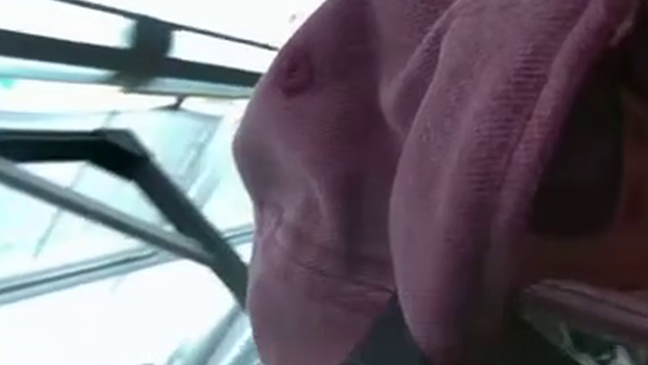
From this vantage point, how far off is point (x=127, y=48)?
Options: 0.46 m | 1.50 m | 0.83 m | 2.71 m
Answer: 1.50 m
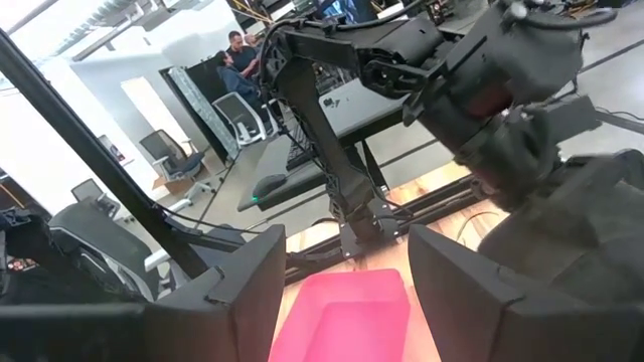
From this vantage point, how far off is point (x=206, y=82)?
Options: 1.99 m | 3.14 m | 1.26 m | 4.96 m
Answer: 4.96 m
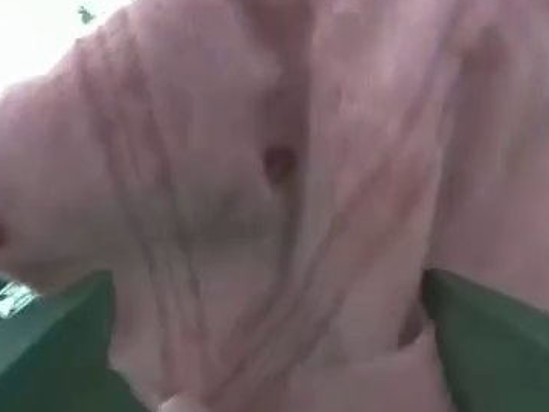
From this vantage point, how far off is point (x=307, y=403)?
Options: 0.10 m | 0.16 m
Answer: 0.10 m
